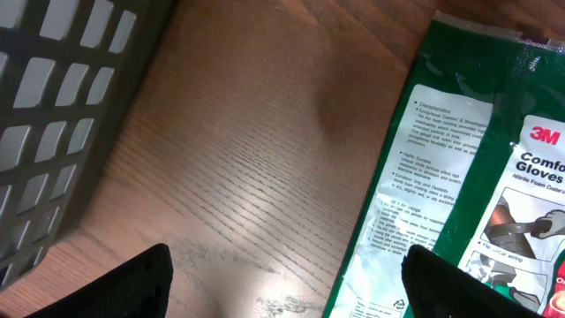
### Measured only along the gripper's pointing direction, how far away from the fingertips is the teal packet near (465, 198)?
Approximately 8.7 centimeters.

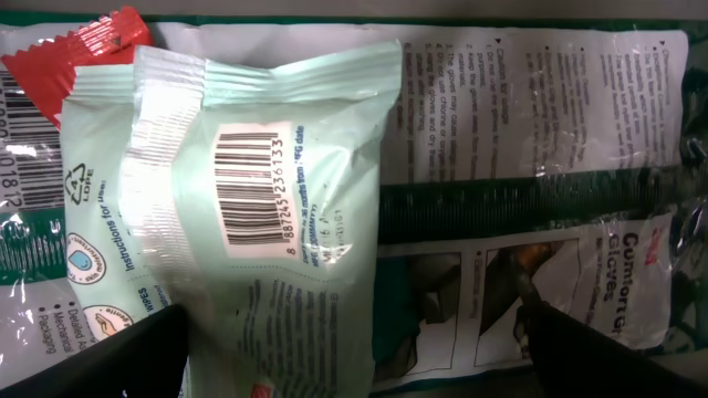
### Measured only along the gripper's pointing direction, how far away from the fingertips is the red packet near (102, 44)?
Approximately 3.6 centimeters.

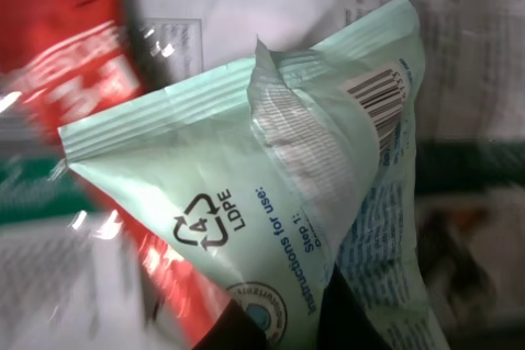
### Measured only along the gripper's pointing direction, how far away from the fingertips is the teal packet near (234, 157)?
Approximately 0.7 centimeters.

